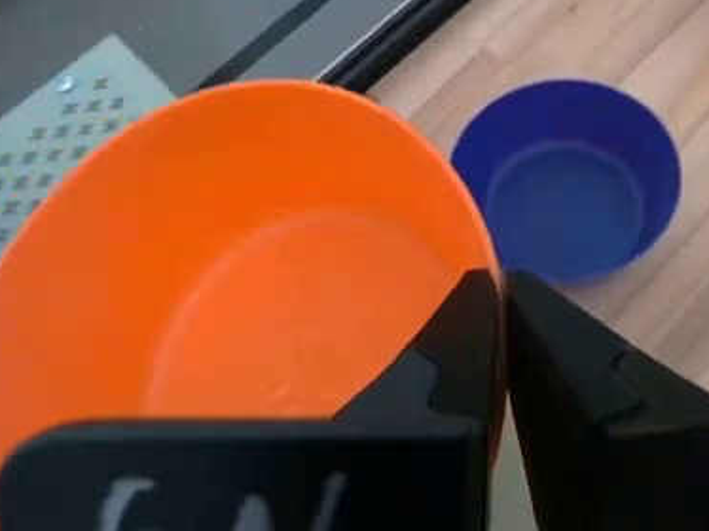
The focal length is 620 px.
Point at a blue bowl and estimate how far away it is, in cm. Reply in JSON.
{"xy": [565, 152], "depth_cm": 37.7}
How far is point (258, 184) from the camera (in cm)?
15.6
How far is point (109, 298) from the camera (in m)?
0.148
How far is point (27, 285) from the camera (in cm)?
13.3
